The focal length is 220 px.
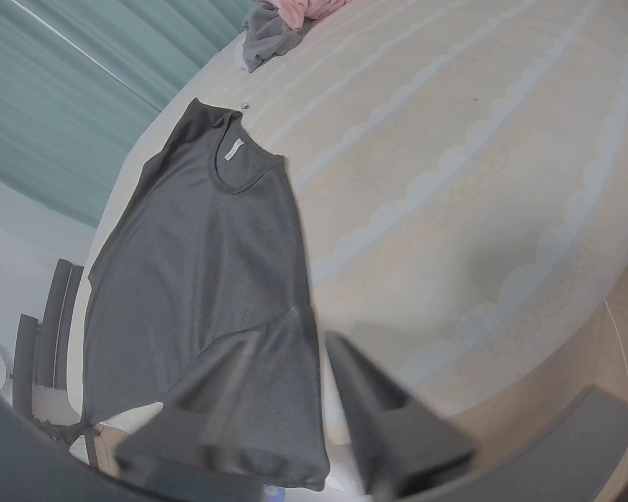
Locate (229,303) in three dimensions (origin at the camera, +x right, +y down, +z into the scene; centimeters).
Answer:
(-6.4, 4.2, 15.9)

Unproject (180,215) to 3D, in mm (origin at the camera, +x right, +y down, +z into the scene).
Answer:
(-175, -43, 249)

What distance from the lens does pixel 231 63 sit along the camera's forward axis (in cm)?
46.4

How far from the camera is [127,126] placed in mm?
1094

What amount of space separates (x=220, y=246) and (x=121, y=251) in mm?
342

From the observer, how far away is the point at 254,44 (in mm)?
303

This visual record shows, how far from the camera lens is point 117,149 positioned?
1.193 meters

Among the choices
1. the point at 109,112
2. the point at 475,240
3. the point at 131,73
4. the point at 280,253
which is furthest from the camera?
the point at 109,112

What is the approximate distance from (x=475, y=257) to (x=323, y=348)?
0.315 ft

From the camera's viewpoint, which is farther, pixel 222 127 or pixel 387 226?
pixel 222 127

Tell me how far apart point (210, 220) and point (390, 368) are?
0.205 meters

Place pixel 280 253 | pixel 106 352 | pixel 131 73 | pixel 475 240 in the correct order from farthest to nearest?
pixel 131 73 → pixel 106 352 → pixel 280 253 → pixel 475 240

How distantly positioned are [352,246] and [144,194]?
45.6cm

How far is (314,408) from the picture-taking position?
4.28 inches

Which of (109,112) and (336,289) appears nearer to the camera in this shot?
(336,289)

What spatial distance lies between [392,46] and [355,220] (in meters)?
0.219

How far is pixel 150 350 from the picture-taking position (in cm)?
19.0

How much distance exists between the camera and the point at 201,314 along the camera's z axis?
170 millimetres

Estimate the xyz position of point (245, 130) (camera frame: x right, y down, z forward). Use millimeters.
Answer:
(-89, -159, 249)

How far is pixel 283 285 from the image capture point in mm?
140

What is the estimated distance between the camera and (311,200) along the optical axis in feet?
0.527

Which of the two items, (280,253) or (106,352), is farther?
(106,352)

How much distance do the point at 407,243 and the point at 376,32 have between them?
290mm
